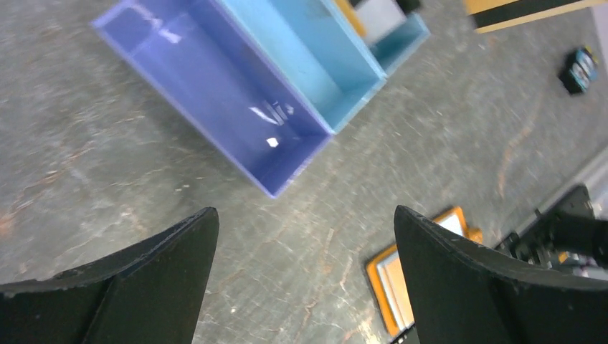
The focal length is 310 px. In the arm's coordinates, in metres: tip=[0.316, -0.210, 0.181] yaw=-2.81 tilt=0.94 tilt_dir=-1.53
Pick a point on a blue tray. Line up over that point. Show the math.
Blue tray: at (178, 39)
Going straight down, the gripper lands at: (244, 192)
Error right in the image ≈ -0.061 m
Error up in the image ≈ 0.139 m
Image right, in the arm's axes = (cos(yaw), sin(yaw)) = (cos(-2.81), sin(-2.81)) = (-0.946, -0.326)
Image up, in the arm's axes = (-sin(yaw), cos(yaw)) = (0.326, -0.946)
Move = error right × image right + error up × image up = -0.061 × (-0.946, -0.326) + 0.139 × (0.326, -0.946) = (0.103, -0.112) m
Goal = tip + move = (0.316, -0.210) + (0.103, -0.112) = (0.419, -0.322) m
Distance to move = √(0.103² + (-0.112)²) = 0.152 m
Lined up already (within 0.02 m)? 0.152 ≥ 0.02, so no
